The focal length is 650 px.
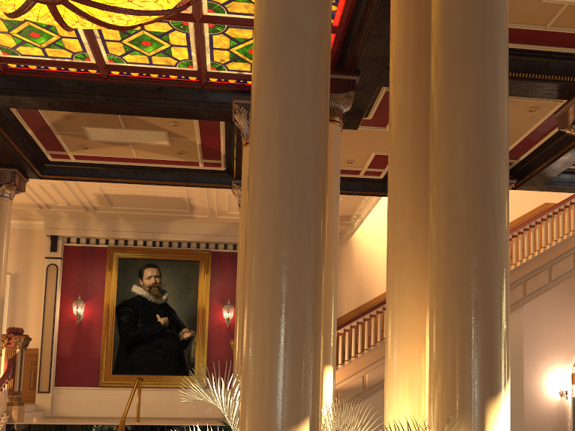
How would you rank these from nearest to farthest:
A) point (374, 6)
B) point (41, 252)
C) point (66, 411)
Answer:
point (374, 6)
point (66, 411)
point (41, 252)

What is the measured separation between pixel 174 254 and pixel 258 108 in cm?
1387

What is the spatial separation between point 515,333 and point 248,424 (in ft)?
38.5

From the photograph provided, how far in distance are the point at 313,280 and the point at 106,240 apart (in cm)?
1453

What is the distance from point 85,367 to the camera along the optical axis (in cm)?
1558

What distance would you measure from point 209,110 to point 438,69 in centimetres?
639

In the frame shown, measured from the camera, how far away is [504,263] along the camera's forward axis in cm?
279

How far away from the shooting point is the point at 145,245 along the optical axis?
16531 mm

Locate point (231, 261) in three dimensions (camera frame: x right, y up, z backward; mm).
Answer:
(-1399, -1175, -16588)

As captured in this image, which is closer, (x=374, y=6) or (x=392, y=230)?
(x=392, y=230)

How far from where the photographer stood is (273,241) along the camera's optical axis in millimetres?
2702

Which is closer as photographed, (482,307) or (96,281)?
(482,307)

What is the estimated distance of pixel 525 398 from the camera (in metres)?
16.5

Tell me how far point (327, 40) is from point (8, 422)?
11059mm

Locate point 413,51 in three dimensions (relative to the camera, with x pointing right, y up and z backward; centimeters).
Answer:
(71, 92, -393)

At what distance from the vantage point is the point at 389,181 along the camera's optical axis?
12.6 feet

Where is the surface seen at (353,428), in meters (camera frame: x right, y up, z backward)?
(0.32, -0.98, -2.91)

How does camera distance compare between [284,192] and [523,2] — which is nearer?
[284,192]

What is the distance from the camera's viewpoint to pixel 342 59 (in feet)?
27.2

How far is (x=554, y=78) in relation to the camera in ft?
26.8

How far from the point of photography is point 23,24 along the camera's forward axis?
25.9ft

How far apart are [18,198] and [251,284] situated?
44.1ft

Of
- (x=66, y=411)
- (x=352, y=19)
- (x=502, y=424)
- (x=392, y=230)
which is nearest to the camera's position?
(x=502, y=424)
